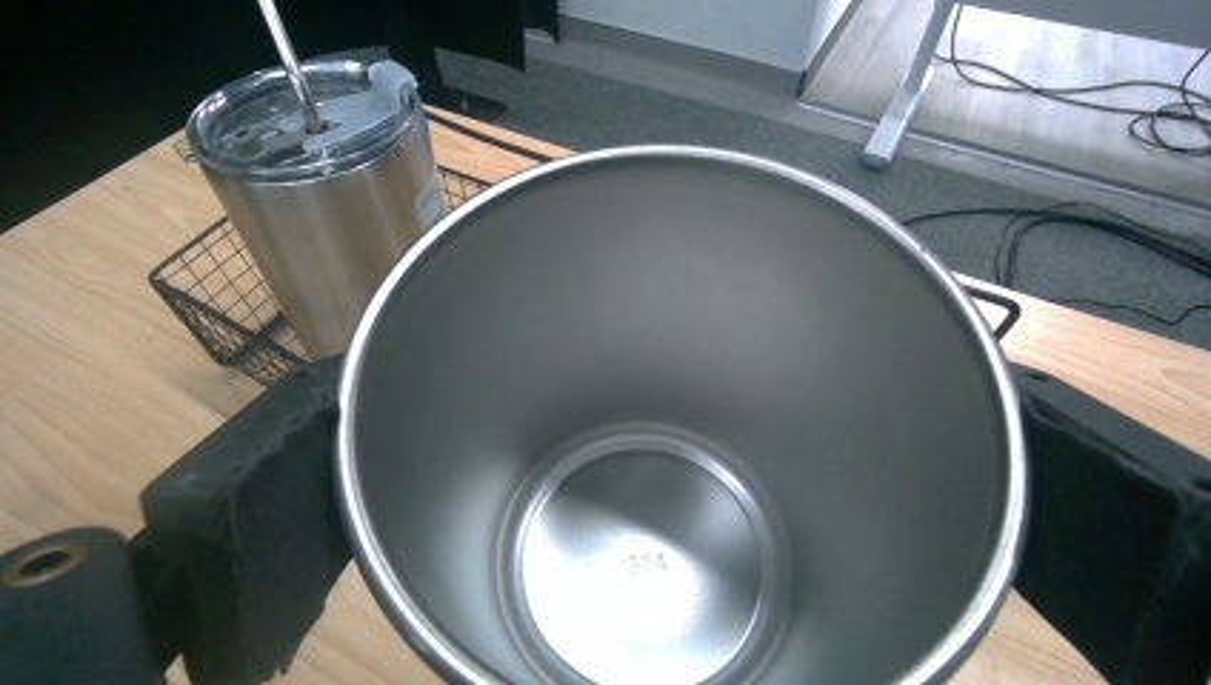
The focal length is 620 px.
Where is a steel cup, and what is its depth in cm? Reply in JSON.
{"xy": [672, 429], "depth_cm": 12.8}
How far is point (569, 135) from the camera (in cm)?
161.4
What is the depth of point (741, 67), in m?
1.70
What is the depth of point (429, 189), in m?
0.27
